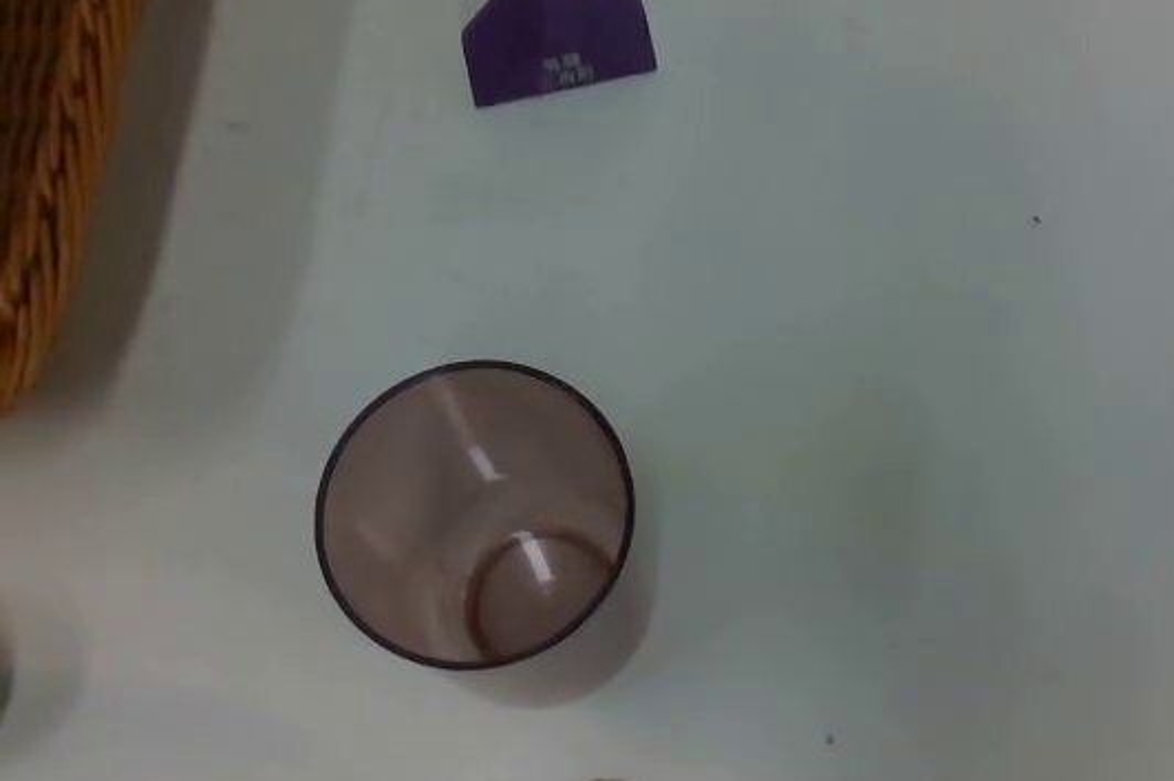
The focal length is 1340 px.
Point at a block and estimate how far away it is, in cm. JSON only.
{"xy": [563, 38], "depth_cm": 41.8}
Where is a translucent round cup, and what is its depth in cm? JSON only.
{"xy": [475, 512], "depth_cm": 37.9}
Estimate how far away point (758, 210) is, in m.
0.422
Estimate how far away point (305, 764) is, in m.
0.377
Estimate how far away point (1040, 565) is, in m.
0.387
